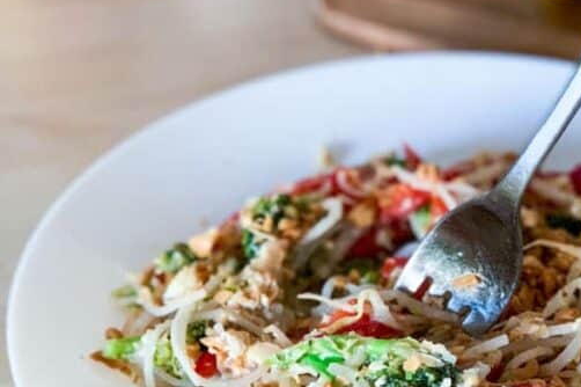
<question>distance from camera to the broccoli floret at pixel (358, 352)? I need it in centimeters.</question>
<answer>Looks like 54.6 cm.</answer>
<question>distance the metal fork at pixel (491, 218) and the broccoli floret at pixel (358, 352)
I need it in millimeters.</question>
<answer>Roughly 68 mm.</answer>
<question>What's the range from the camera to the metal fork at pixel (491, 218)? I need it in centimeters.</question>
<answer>The camera is 59.1 cm from the metal fork at pixel (491, 218).</answer>
